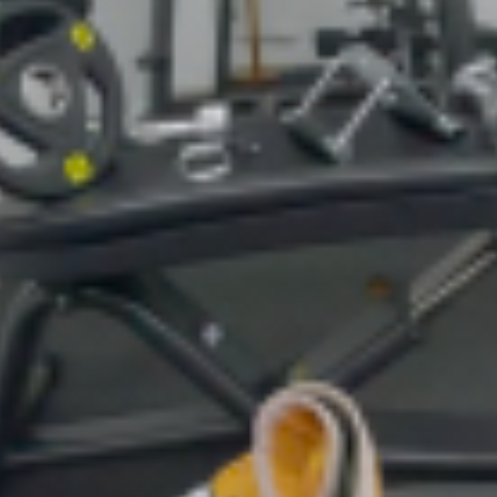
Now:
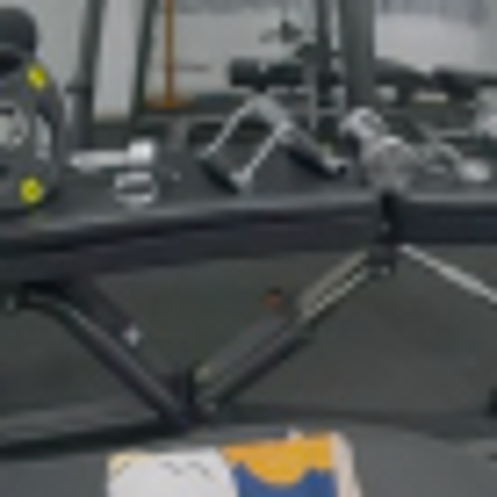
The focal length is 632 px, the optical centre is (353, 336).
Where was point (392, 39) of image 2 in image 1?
[484, 4]
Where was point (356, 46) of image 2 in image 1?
[451, 8]
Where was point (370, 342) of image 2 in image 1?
[483, 331]
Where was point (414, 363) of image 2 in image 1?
out of view
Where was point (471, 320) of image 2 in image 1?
out of view
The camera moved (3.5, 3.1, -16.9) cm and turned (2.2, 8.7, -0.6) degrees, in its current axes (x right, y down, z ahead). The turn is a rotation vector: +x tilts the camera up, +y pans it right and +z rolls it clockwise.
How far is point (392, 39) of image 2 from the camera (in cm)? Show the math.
Match in image 1: (484, 4)
Lens distortion: too large to triangulate
Depth: about 440.4 cm
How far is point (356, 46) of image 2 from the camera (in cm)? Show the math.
Match in image 1: (451, 8)
Lens distortion: too large to triangulate
Depth: about 208.2 cm
